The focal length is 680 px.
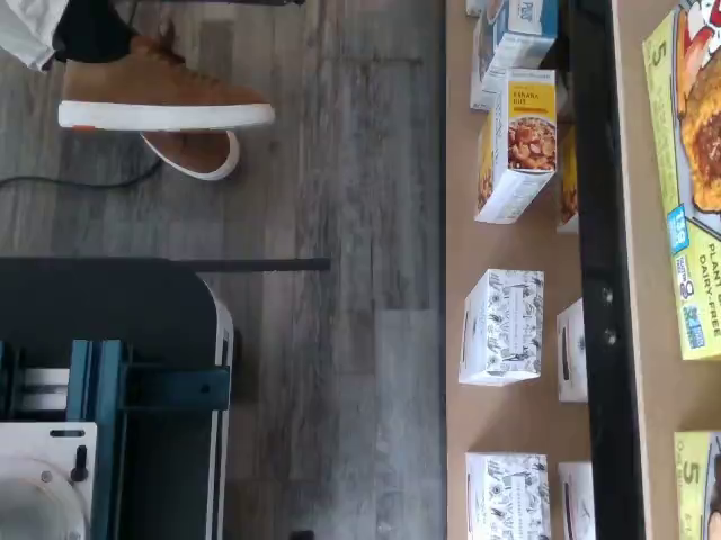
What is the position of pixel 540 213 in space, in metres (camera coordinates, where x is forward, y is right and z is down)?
(0.959, 0.240, -0.098)

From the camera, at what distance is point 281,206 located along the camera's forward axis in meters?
1.07

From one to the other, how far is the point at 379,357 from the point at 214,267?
0.949 feet

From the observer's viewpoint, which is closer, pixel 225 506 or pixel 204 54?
pixel 225 506

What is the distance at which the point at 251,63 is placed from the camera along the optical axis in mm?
1119

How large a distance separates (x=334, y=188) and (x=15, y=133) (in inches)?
20.42

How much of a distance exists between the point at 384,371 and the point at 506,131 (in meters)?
0.40

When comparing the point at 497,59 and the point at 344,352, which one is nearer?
the point at 497,59

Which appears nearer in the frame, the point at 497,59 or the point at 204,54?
the point at 497,59

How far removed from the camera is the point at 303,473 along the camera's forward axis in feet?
3.24

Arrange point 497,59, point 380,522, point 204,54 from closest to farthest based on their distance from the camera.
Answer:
point 497,59, point 380,522, point 204,54

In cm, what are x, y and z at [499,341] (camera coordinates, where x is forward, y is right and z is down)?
(77.7, 14.8, 6.8)

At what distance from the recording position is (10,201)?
107.4 cm

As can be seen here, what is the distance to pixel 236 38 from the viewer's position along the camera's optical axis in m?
1.13

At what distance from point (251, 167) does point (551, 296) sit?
0.50m

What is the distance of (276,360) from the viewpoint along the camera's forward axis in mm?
1019

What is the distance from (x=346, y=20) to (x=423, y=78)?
0.16 m

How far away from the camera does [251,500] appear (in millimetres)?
983

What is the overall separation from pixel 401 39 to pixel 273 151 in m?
0.28

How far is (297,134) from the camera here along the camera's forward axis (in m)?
1.09

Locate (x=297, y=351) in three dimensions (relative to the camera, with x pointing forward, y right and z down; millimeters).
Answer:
(1021, -109, 104)

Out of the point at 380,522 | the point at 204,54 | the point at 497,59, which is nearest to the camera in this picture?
the point at 497,59

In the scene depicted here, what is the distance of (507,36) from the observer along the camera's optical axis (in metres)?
0.79
